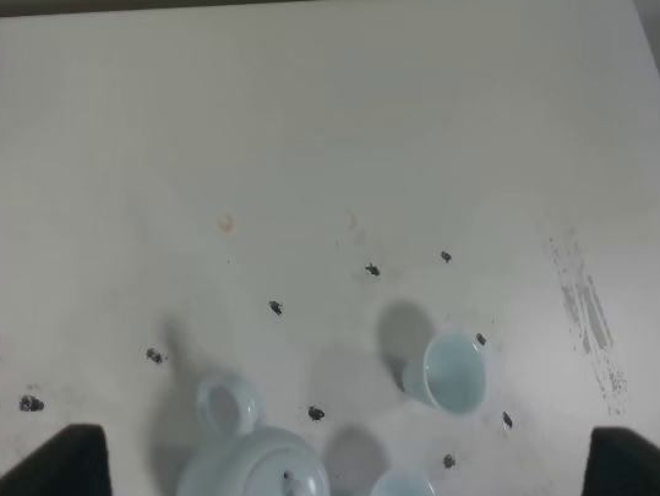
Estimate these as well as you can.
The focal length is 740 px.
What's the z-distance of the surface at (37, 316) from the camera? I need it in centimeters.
The range from the camera to the surface at (37, 316) is 38.0 cm.
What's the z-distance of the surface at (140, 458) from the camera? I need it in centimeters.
The range from the camera to the surface at (140, 458) is 39.5 cm.
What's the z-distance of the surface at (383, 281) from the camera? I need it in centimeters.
The range from the camera to the surface at (383, 281) is 52.5 cm.
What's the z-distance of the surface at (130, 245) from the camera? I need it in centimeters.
The range from the camera to the surface at (130, 245) is 41.9 cm.
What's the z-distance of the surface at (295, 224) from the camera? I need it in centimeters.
The range from the camera to the surface at (295, 224) is 49.0 cm.
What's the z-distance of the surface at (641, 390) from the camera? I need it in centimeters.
The range from the camera to the surface at (641, 390) is 67.0 cm.
